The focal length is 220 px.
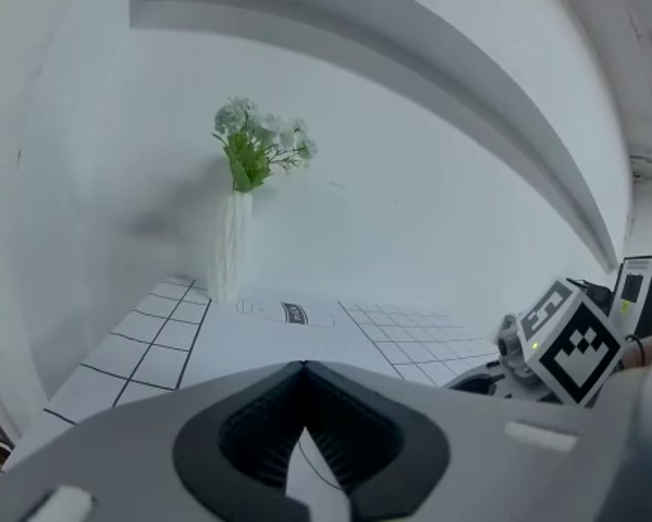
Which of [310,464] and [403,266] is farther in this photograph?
[403,266]

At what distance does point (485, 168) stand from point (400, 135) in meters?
0.38

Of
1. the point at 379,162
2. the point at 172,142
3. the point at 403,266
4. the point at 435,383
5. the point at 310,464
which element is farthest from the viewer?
the point at 403,266

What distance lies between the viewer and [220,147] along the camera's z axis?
0.42 m

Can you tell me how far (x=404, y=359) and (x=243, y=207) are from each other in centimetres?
39.1

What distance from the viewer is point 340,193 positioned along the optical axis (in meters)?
0.53

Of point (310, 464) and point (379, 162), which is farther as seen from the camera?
point (379, 162)

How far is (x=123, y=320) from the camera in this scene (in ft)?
0.81

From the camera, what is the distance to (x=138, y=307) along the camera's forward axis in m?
0.29

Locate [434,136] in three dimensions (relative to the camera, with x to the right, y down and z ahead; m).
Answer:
(0.319, -0.358, 0.578)

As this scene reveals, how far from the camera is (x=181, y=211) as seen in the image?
16.76 inches

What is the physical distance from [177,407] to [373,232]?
56.4cm

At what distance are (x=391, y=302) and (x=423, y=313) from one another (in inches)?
4.33

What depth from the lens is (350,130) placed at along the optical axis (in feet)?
1.64

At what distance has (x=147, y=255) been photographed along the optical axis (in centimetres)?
41.9

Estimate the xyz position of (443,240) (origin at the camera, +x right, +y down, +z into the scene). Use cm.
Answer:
(36.8, -6.4, 67.0)

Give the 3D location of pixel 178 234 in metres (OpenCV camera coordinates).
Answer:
(-0.321, -0.059, 0.433)

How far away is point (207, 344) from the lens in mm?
271

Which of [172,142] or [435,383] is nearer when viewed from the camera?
[435,383]

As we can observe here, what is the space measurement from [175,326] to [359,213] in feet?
1.52

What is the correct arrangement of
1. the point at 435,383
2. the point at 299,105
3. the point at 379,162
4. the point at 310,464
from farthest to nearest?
the point at 379,162 → the point at 299,105 → the point at 435,383 → the point at 310,464

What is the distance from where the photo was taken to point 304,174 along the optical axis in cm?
49.2

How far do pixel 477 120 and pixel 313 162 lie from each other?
2.019 feet
